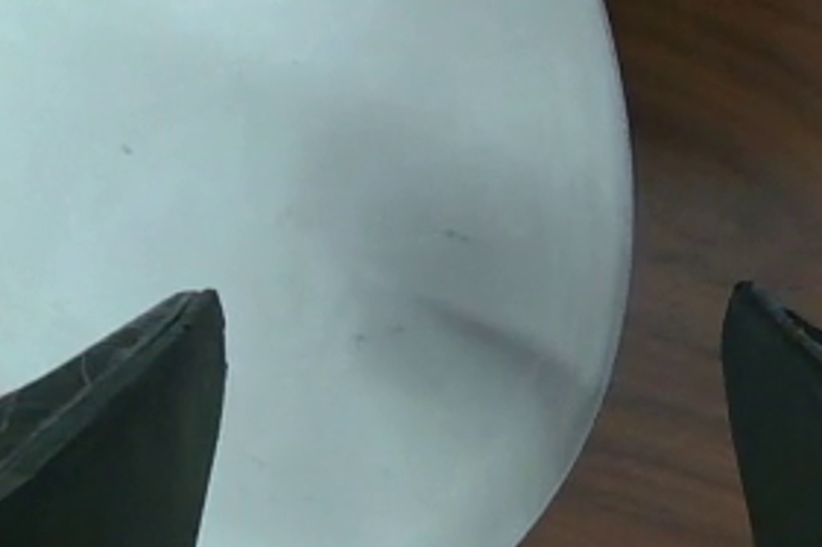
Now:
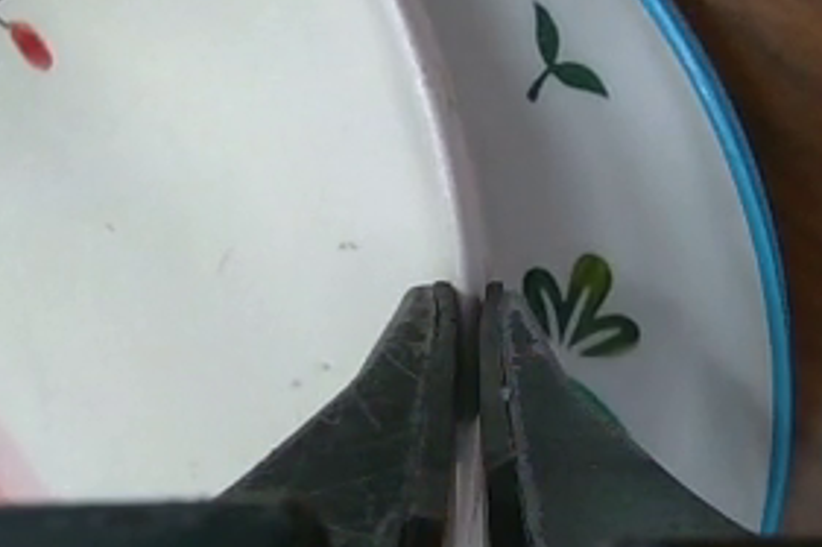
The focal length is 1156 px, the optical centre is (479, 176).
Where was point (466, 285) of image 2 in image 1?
moved
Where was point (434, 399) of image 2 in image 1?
on the gripper
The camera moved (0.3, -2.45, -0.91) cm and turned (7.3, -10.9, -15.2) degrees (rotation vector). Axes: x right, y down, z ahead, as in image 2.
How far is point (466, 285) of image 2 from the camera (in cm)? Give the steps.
Same point in image 1: it moved, so can't triangulate
Estimated depth ≈ 14.2 cm
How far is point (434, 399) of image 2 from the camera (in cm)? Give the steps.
Same point in image 1: it moves with the camera, so can't triangulate
Estimated depth ≈ 10.4 cm
